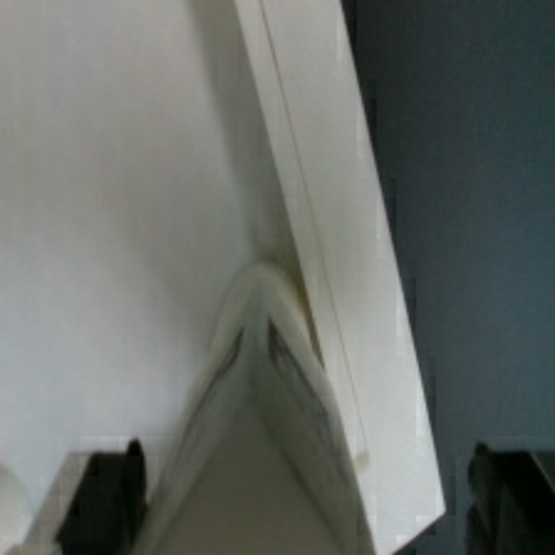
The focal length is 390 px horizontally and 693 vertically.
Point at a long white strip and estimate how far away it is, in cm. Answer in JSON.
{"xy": [298, 55], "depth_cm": 11.0}
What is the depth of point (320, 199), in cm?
11.5
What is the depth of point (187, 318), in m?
0.142
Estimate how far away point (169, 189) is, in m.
0.137
